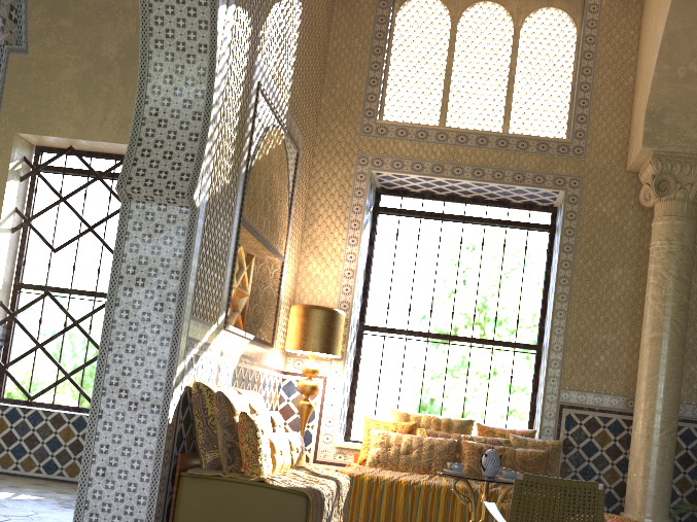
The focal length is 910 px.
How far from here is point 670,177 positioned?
38.8ft

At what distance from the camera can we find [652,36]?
39.8ft

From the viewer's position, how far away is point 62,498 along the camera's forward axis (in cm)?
1125

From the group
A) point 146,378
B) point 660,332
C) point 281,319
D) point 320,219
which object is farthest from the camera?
point 320,219

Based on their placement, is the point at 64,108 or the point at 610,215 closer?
the point at 610,215

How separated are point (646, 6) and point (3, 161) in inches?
377

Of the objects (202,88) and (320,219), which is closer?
(202,88)

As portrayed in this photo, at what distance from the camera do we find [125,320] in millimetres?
8165

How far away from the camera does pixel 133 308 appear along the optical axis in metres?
8.18

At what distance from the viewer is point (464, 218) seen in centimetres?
1403

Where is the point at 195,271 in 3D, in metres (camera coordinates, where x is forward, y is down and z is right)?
(8.42, 0.10, -1.39)

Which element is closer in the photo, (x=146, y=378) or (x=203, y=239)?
(x=146, y=378)

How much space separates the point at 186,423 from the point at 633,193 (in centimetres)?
743

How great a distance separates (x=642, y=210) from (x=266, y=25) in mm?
5976

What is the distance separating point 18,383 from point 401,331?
18.8ft

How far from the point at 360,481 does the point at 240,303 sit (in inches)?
105

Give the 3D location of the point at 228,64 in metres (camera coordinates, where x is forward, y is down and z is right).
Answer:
(8.85, -1.83, -1.12)

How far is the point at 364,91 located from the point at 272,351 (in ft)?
13.6

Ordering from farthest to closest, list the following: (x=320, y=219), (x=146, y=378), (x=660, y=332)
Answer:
(x=320, y=219), (x=660, y=332), (x=146, y=378)

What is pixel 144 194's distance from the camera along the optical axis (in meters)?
8.21

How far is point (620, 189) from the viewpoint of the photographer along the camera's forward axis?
12.9 meters

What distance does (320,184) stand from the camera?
13.4 meters

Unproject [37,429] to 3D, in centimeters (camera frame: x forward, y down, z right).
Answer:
(1325, 243, -445)
